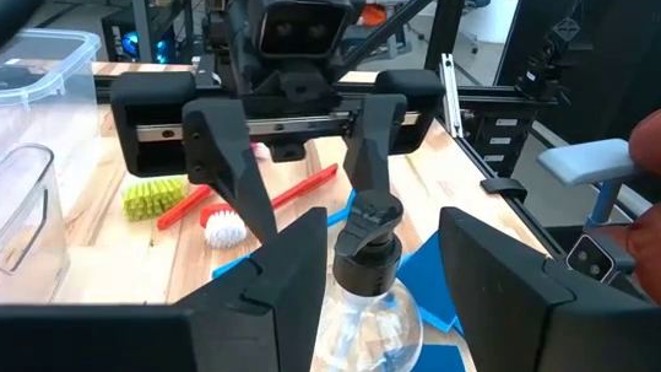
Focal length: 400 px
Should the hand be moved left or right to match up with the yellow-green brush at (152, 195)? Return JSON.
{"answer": "left"}
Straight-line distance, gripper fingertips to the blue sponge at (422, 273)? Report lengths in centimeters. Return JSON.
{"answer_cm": 27.8}
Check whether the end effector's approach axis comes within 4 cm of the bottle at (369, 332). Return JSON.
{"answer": false}
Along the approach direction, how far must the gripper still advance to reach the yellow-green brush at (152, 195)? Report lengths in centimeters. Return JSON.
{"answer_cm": 27.5}
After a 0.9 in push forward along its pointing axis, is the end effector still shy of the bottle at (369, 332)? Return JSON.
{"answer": true}
